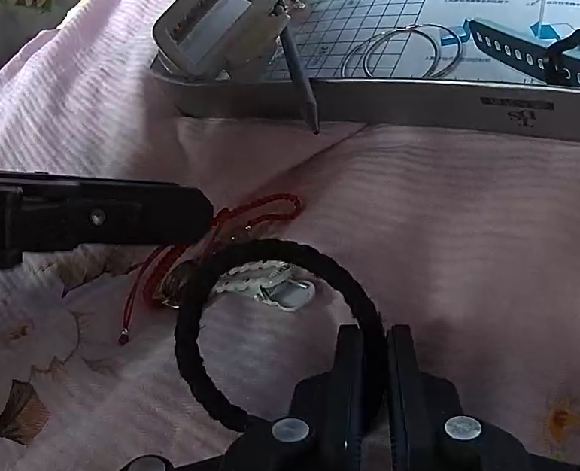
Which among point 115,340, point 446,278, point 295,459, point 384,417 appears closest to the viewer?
point 295,459

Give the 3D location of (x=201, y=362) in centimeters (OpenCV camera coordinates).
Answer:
(-2.4, 3.3, 11.9)

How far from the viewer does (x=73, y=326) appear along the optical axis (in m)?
0.15

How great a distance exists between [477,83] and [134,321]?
13.7cm

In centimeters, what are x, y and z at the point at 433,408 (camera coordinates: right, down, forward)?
(2.7, 3.5, 8.4)

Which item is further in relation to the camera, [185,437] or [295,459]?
[185,437]

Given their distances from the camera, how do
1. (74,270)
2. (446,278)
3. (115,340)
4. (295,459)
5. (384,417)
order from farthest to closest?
(74,270) → (115,340) → (446,278) → (384,417) → (295,459)

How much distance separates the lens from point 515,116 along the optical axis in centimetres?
13.2

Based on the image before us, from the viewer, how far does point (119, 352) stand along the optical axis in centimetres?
14.0

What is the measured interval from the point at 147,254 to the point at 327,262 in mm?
91

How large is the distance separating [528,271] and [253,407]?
0.273ft

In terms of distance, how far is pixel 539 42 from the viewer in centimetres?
13.2

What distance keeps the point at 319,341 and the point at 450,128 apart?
0.09 m

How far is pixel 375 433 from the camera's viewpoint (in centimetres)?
10.2

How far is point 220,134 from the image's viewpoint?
0.694 feet

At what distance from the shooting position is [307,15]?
241 mm

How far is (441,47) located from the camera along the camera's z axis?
0.18 meters

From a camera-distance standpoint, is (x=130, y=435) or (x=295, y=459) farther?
(x=130, y=435)

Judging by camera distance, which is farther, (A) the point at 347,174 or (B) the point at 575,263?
(A) the point at 347,174

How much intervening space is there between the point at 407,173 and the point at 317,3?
0.481 ft

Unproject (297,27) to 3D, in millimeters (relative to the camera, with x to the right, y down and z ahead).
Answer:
(1, -114, 238)

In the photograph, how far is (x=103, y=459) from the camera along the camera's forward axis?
0.11 meters

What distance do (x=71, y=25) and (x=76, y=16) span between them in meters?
0.02
